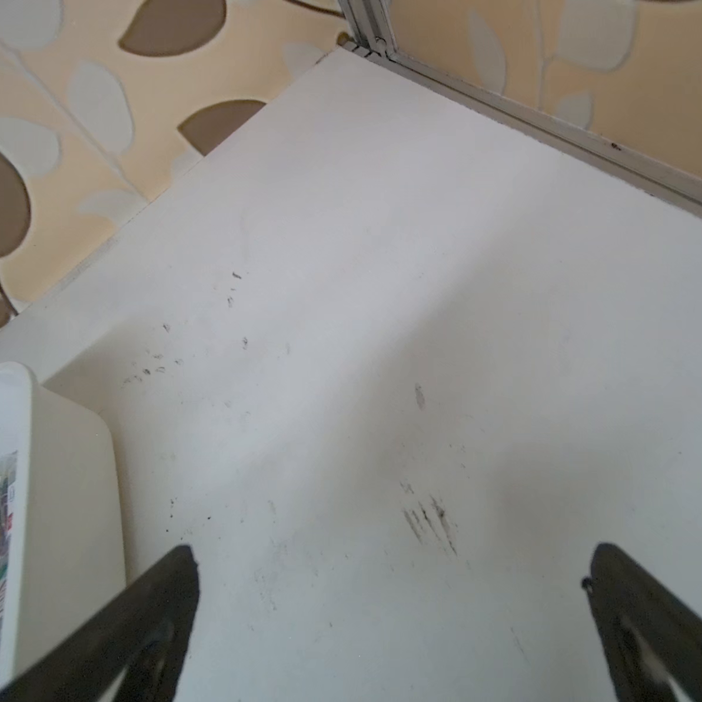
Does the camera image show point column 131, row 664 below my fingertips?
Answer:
Yes.
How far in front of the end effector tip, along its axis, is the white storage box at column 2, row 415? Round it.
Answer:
I'd say 17cm.
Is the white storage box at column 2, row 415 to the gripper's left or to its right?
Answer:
Pretty sure it's left.
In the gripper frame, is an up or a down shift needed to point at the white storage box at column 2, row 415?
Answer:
Move the gripper down.
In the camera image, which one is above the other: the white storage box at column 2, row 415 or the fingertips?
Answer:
In the camera image, the white storage box at column 2, row 415 is above the fingertips.
